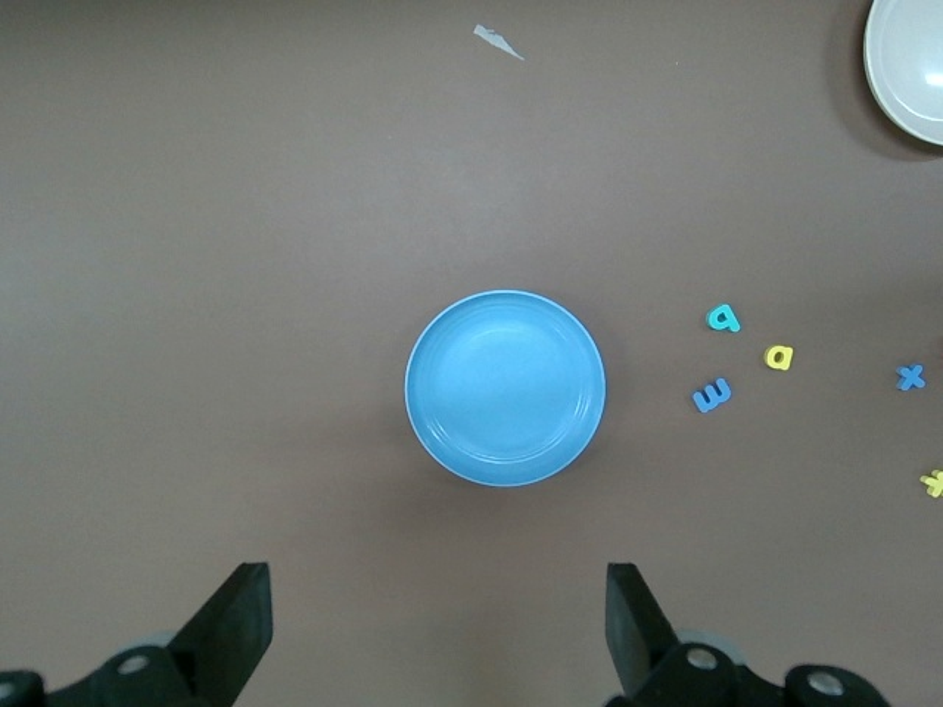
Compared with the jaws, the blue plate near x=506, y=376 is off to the right.
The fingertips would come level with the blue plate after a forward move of 16 inches.
